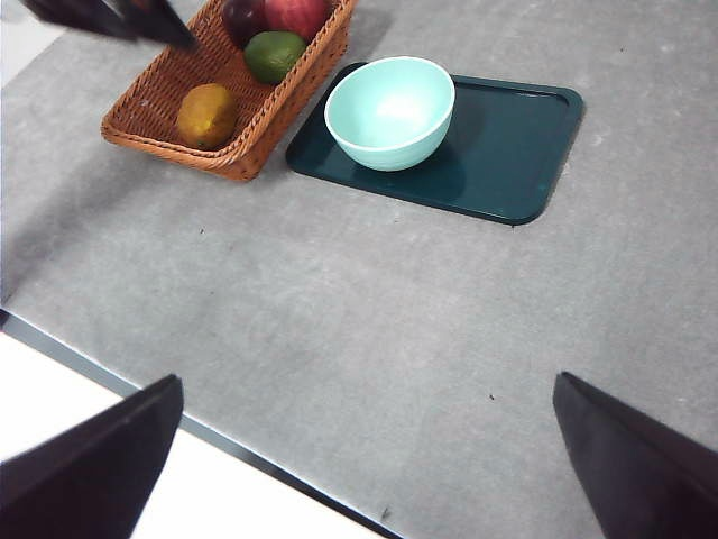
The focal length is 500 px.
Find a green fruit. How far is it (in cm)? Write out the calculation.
Pixel: (273, 53)
Edges: (254, 76), (287, 32)
Size in the image = √((287 - 254)² + (76 - 32)²) = 55 px
Actual size ≈ 6.0 cm
Distance = focal length × actual size / size in the image = 500 × 6.0 / 55 = 54.5 cm
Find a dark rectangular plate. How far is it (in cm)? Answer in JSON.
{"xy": [495, 167], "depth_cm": 46.4}
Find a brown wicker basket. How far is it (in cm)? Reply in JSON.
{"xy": [140, 120], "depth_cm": 56.8}
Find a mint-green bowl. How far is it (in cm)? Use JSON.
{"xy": [387, 115], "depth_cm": 51.6}
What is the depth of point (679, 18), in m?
0.52
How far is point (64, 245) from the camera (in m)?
0.54
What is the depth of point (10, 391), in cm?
46.0
